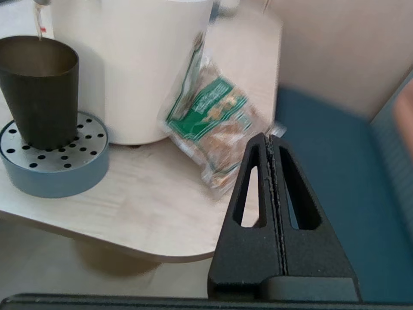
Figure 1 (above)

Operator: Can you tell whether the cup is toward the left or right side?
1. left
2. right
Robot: 1.
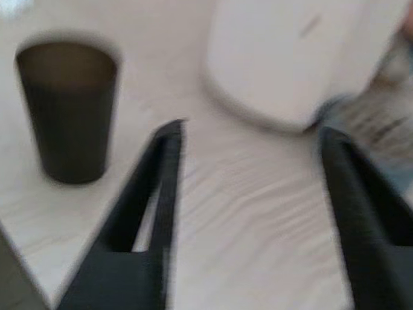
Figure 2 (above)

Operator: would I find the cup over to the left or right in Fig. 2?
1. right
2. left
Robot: 2.
